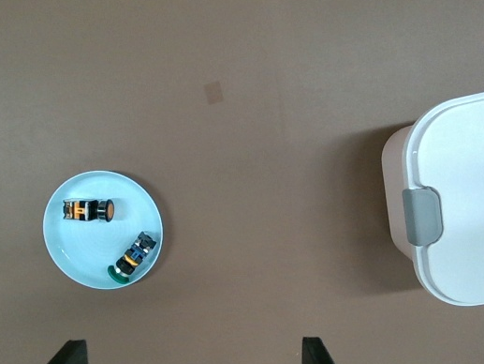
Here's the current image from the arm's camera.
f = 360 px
Need the left-right offset of the switch at pixel (87, 209) wrt the fingertips. Not visible? Then just say skip.
left: 18.2 centimeters
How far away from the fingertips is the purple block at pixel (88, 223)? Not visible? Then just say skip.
skip
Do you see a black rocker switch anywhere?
no
